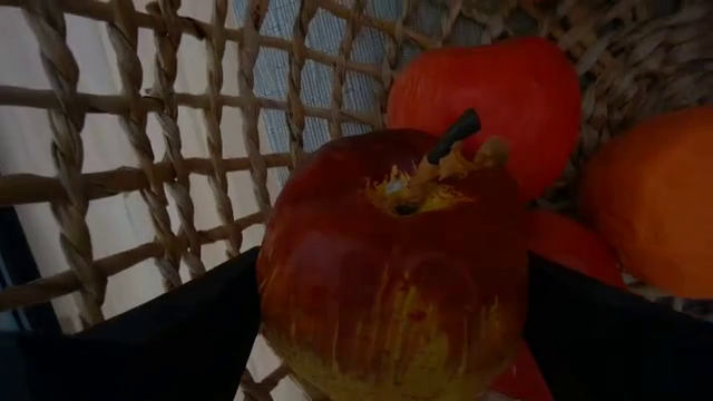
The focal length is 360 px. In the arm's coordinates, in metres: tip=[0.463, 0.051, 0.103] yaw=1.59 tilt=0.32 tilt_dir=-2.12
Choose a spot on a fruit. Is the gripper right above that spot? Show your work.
Fruit: pixel (508, 78)
Where the gripper would land: (392, 266)
Offset right in the picture ≈ 0.033 m
Offset up in the picture ≈ 0.059 m
Picture right, in the arm's axes = (cos(yaw), sin(yaw)) = (cos(1.59), sin(1.59)) = (-0.019, 1.000)
Picture up, in the arm's axes = (-sin(yaw), cos(yaw)) = (-1.000, -0.019)
Move = offset right * picture right + offset up * picture up = 0.033 * (-0.019, 1.000) + 0.059 * (-1.000, -0.019) = (-0.060, 0.032) m
Goal = tip + move = (0.463, 0.051) + (-0.060, 0.032) = (0.403, 0.083) m
Length of the move = sqrt((-0.060)^2 + 0.032^2) = 0.068 m
Lined up (within 0.02 m)? 0.068 >= 0.02, so no
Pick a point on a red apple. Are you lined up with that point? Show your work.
Red apple: pixel (394, 283)
Where the gripper would land: (392, 266)
Offset right in the picture ≈ 0.005 m
Offset up in the picture ≈ 0.007 m (measured parallel to the ground, though from here the point appears below the landing spot)
Picture right, in the arm's axes = (cos(yaw), sin(yaw)) = (cos(1.59), sin(1.59)) = (-0.019, 1.000)
Picture up, in the arm's axes = (-sin(yaw), cos(yaw)) = (-1.000, -0.019)
Move = offset right * picture right + offset up * picture up = 0.005 * (-0.019, 1.000) + 0.007 * (-1.000, -0.019) = (-0.007, 0.005) m
Goal = tip + move = (0.463, 0.051) + (-0.007, 0.005) = (0.456, 0.056) m
Length of the move = sqrt((-0.007)^2 + 0.005^2) = 0.009 m
Lined up (within 0.02 m)? 0.009 < 0.02, so yes
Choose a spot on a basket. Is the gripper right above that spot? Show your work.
Basket: pixel (637, 42)
Where the gripper would land: (392, 266)
Offset right in the picture ≈ 0.094 m
Offset up in the picture ≈ 0.081 m
Picture right, in the arm's axes = (cos(yaw), sin(yaw)) = (cos(1.59), sin(1.59)) = (-0.019, 1.000)
Picture up, in the arm's axes = (-sin(yaw), cos(yaw)) = (-1.000, -0.019)
Move = offset right * picture right + offset up * picture up = 0.094 * (-0.019, 1.000) + 0.081 * (-1.000, -0.019) = (-0.083, 0.092) m
Goal = tip + move = (0.463, 0.051) + (-0.083, 0.092) = (0.380, 0.143) m
Length of the move = sqrt((-0.083)^2 + 0.092^2) = 0.124 m
Lined up (within 0.02 m)? 0.124 >= 0.02, so no
